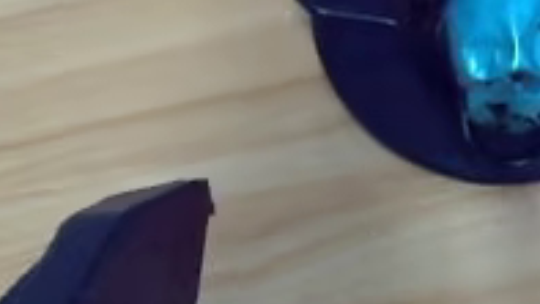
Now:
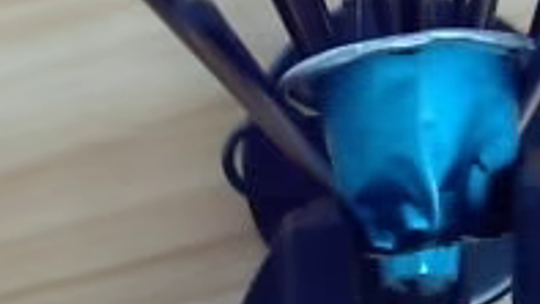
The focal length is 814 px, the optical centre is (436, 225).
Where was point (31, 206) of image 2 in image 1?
[77, 41]
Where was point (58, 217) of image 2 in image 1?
[106, 53]
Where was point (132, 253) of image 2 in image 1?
[185, 95]
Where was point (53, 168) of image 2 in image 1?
[103, 0]
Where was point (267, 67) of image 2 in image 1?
out of view
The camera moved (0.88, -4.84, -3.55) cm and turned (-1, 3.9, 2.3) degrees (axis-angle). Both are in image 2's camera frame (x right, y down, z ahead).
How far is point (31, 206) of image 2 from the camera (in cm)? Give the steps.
Same point in image 1: (77, 41)
Lens distortion: small
Corrected for the turn = (77, 41) rotated by (1, -3.9, -2.3) degrees = (-1, 36)
Parallax in y = 36 - 206 = -170 px
Pixels from centre = 36 - 225 = -189 px
Depth = (focal length × move down - pixels from centre × move ahead) / parallax = (814 × (-4.84) - (-189) × (-3.55)) / (-170) = (-3939.76 - 670.95) / (-170) = -4610.71 / (-170) = 27.1 cm
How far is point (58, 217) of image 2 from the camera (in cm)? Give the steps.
Same point in image 1: (106, 53)
Lens distortion: small
Corrected for the turn = (106, 53) rotated by (1, -3.9, -2.3) degrees = (31, 48)
Parallax in y = 48 - 217 = -169 px
Pixels from centre = 48 - 225 = -177 px
Depth = (focal length × move down - pixels from centre × move ahead) / parallax = (814 × (-4.84) - (-177) × (-3.55)) / (-169) = (-3939.76 - 628.35) / (-169) = -4568.11 / (-169) = 27.0 cm
